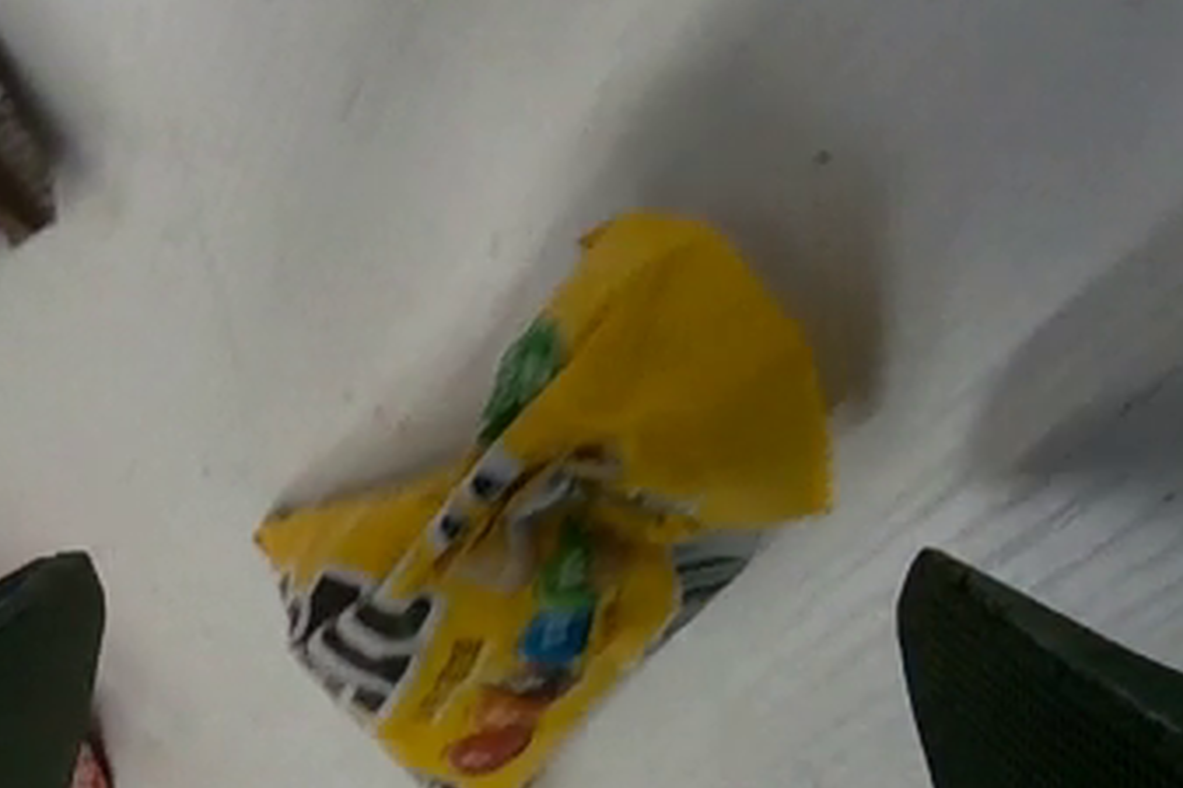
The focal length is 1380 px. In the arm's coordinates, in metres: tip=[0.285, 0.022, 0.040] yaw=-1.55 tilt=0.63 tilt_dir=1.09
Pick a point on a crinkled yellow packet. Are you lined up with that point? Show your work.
Crinkled yellow packet: at (547, 520)
Going straight down, the gripper lands at: (491, 562)
Gap right in the image ≈ 0.003 m
Gap up in the image ≈ 0.003 m
Image right, in the arm's axes = (cos(yaw), sin(yaw)) = (cos(-1.55), sin(-1.55)) = (0.021, -1.000)
Image up, in the arm's axes = (-sin(yaw), cos(yaw)) = (1.000, 0.021)
Move = gap right · image right + gap up · image up = 0.003 · (0.021, -1.000) + 0.003 · (1.000, 0.021) = (0.003, -0.003) m
Goal = tip + move = (0.285, 0.022) + (0.003, -0.003) = (0.288, 0.019) m
Distance to move = √(0.003² + (-0.003)²) = 0.004 m
Lined up (within 0.02 m)? 0.004 < 0.02, so yes
